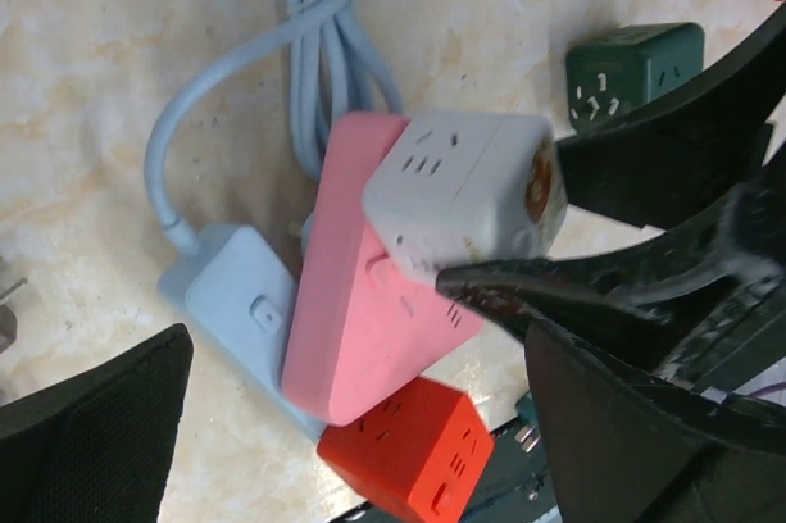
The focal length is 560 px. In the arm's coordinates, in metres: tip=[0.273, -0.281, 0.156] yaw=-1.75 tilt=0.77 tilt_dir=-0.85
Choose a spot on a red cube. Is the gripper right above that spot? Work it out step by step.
Red cube: pixel (405, 455)
Going straight down, the gripper lands at: (241, 252)
Offset right in the image ≈ 0.061 m
Offset up in the image ≈ -0.099 m
Image right, in the arm's axes = (cos(yaw), sin(yaw)) = (cos(-1.75), sin(-1.75)) = (-0.178, -0.984)
Image up, in the arm's axes = (-sin(yaw), cos(yaw)) = (0.984, -0.178)
Move = offset right · image right + offset up · image up = 0.061 · (-0.178, -0.984) + (-0.099) · (0.984, -0.178) = (-0.108, -0.042) m
New position = tip + move = (0.273, -0.281) + (-0.108, -0.042) = (0.165, -0.323) m
Length of the move = √((-0.108)² + (-0.042)²) = 0.116 m
Lined up (within 0.02 m)? 0.116 ≥ 0.02, so no
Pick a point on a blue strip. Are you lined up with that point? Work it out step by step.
Blue strip: pixel (239, 301)
Going straight down, the gripper lands at: (241, 252)
Offset right in the image ≈ -0.003 m
Offset up in the image ≈ -0.021 m
Image right, in the arm's axes = (cos(yaw), sin(yaw)) = (cos(-1.75), sin(-1.75)) = (-0.178, -0.984)
Image up, in the arm's axes = (-sin(yaw), cos(yaw)) = (0.984, -0.178)
Move = offset right · image right + offset up · image up = -0.003 · (-0.178, -0.984) + (-0.021) · (0.984, -0.178) = (-0.020, 0.007) m
New position = tip + move = (0.273, -0.281) + (-0.020, 0.007) = (0.253, -0.274) m
Length of the move = √((-0.020)² + 0.007²) = 0.021 m
Lined up (within 0.02 m)? 0.021 ≥ 0.02, so no
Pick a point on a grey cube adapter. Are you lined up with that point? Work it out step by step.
Grey cube adapter: pixel (463, 192)
Going straight down, the gripper lands at: (241, 252)
Offset right in the image ≈ 0.058 m
Offset up in the image ≈ 0.029 m
Image right, in the arm's axes = (cos(yaw), sin(yaw)) = (cos(-1.75), sin(-1.75)) = (-0.178, -0.984)
Image up, in the arm's axes = (-sin(yaw), cos(yaw)) = (0.984, -0.178)
Move = offset right · image right + offset up · image up = 0.058 · (-0.178, -0.984) + 0.029 · (0.984, -0.178) = (0.018, -0.062) m
New position = tip + move = (0.273, -0.281) + (0.018, -0.062) = (0.291, -0.343) m
Length of the move = √(0.018² + (-0.062)²) = 0.065 m
Lined up (within 0.02 m)? 0.065 ≥ 0.02, so no
